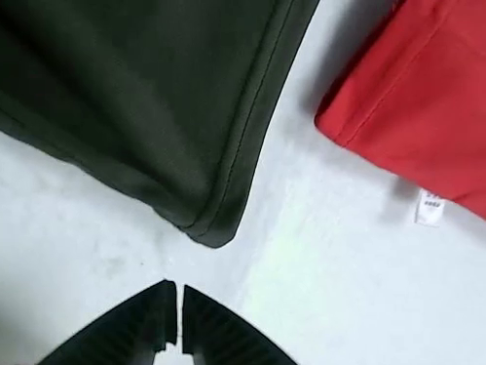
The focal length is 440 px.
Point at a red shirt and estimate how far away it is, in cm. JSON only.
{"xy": [424, 98], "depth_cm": 18.1}
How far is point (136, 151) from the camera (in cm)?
20.4
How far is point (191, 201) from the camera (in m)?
0.211
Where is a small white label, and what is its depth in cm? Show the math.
Location: (430, 205)
Endpoints: (425, 225), (433, 195)
Span in pixels = sqrt((433 - 425)^2 + (225 - 195)^2) = 31 px
Real span ≈ 1.5 cm
Distance = focal length * real span / span in pixels = 440 * 1.5 / 31 = 21.3 cm
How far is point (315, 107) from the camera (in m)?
0.207
